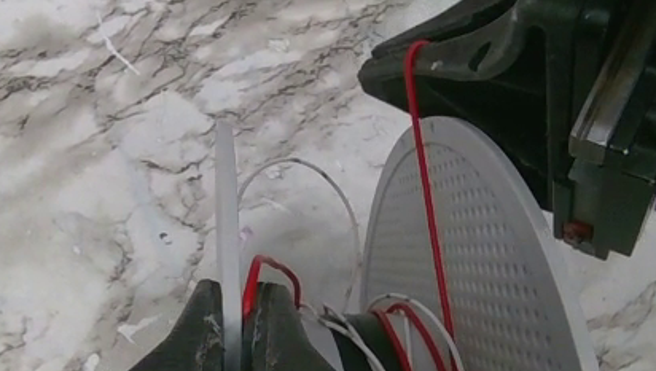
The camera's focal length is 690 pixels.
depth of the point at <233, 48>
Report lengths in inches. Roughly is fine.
14 in
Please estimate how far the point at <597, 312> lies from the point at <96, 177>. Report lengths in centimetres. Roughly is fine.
25 cm
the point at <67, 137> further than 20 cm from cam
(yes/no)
yes
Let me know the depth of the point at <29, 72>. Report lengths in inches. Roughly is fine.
13 in
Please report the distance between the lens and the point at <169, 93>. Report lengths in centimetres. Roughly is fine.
34 cm
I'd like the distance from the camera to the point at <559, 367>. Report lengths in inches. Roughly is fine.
6 in
